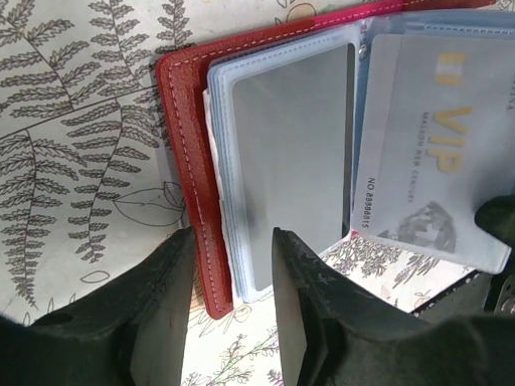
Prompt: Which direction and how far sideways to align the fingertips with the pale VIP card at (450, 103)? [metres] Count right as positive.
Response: +0.077

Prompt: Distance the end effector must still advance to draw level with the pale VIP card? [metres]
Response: 0.040

